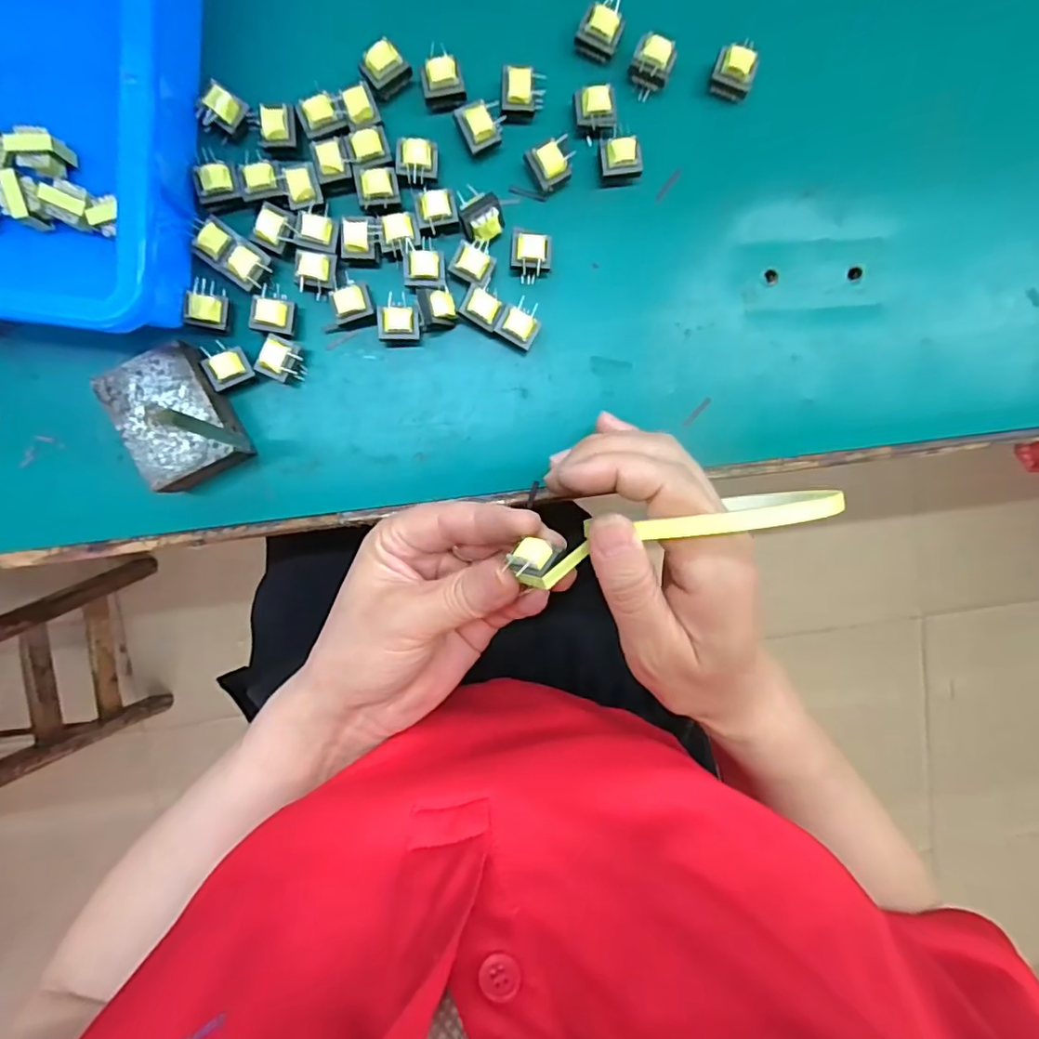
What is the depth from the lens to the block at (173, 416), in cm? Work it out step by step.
Edge pixels: (138, 355), (207, 480)
Real size parallel to the image plane ≈ 6.7 cm
Size in pixels = √((207 - 138)² + (480 - 355)²) = 143 px
Focal length ≈ 560 px
Depth = focal length × real size / size in pixels = 560 × 6.7 / 143 = 26.2 cm
